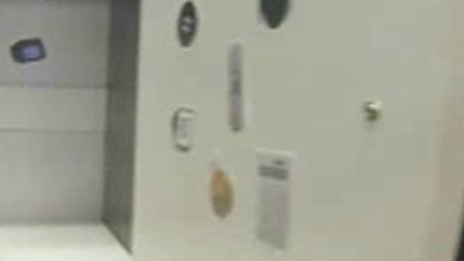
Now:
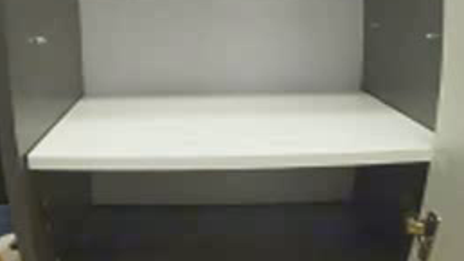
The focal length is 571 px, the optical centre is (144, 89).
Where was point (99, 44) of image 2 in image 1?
out of view
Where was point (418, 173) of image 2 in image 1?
out of view
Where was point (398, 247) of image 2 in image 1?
out of view
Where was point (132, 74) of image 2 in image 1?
out of view
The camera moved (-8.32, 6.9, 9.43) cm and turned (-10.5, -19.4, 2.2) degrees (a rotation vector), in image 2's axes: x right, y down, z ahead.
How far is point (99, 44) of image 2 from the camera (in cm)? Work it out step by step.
Match in image 1: out of view, so can't triangulate
Depth by eye: about 81.5 cm
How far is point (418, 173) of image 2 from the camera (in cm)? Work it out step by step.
Match in image 1: out of view, so can't triangulate
Depth by eye: about 56.3 cm
